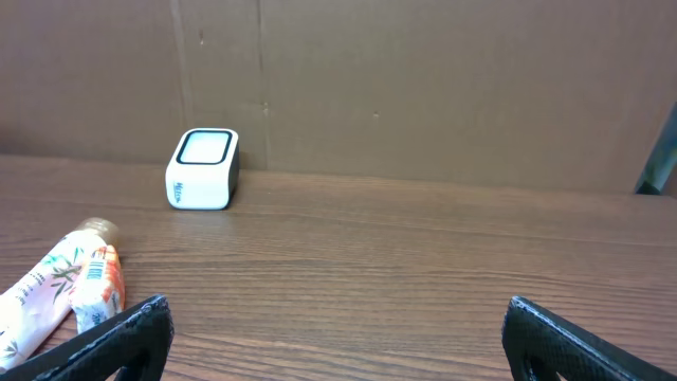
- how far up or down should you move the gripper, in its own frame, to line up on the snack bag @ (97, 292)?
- It's 12.3 cm down.
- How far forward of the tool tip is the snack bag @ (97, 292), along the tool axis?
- Roughly 14.7 cm ahead of the tips.
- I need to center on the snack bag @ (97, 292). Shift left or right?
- Left, no doubt.
